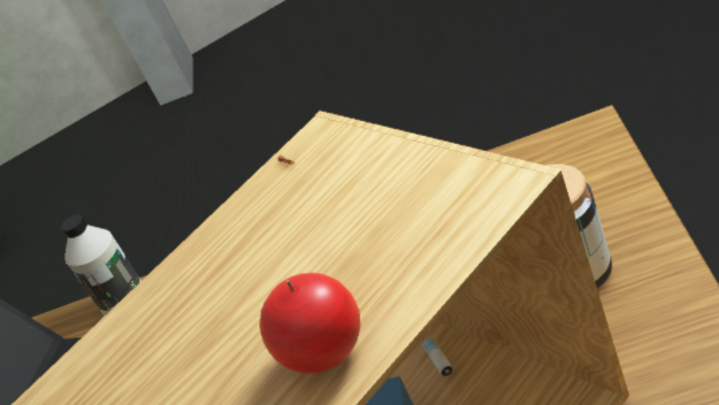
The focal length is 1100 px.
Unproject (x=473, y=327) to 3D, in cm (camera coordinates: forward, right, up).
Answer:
(119.0, 12.3, -13.5)

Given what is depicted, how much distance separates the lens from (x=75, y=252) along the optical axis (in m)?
1.402

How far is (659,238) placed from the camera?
4.042ft

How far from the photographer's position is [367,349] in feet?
2.733

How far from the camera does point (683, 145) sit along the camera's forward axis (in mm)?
2760

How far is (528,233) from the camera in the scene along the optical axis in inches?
39.14

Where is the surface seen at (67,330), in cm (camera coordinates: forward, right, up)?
(147.9, -39.4, -17.3)

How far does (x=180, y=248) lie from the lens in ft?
3.330

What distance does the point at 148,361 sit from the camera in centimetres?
91.0

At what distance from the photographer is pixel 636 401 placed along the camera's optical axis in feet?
3.538

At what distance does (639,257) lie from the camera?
1.221 meters
